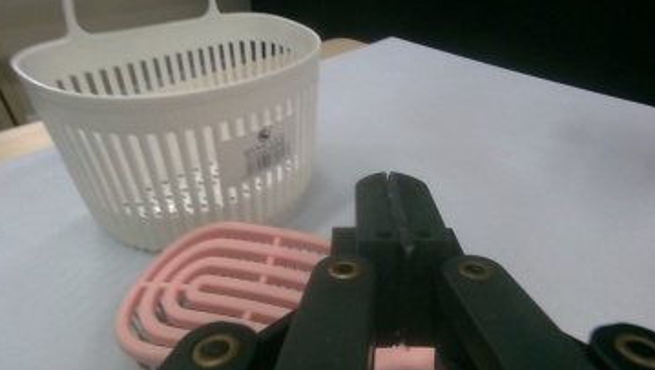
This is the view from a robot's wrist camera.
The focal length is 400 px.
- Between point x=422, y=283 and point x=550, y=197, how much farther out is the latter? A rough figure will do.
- 8 inches.
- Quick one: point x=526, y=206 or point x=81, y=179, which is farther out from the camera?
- Point x=526, y=206.
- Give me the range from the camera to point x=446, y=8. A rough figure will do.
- 43 inches.
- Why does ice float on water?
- Ice floats because it is less dense than liquid water.
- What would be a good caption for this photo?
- A black gripper hovers near a pink slotted object and a white plastic basket.
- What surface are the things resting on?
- They are resting on a table with a smooth, pale bluish-white covering.
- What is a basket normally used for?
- It is normally used for holding, storing or carrying small items.
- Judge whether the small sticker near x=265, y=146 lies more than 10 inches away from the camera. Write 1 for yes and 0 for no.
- 0
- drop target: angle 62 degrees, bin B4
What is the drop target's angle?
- 62 degrees
